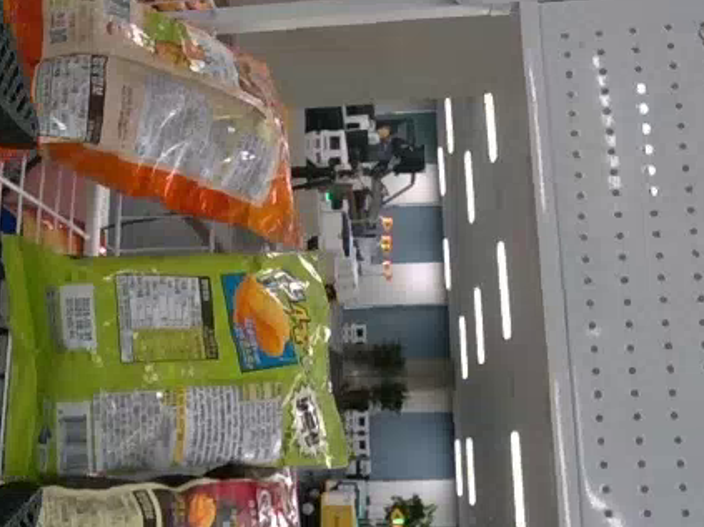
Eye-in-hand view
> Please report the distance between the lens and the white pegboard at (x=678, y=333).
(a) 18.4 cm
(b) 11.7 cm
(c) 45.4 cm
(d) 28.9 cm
c
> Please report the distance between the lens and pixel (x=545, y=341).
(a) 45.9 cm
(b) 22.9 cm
a
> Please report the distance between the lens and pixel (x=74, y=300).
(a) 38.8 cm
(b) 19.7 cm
a
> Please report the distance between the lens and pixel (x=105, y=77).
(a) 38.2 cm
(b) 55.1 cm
a
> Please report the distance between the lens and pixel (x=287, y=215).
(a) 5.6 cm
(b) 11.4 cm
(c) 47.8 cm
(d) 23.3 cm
c
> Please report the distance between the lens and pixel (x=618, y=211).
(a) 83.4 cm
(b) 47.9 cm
b
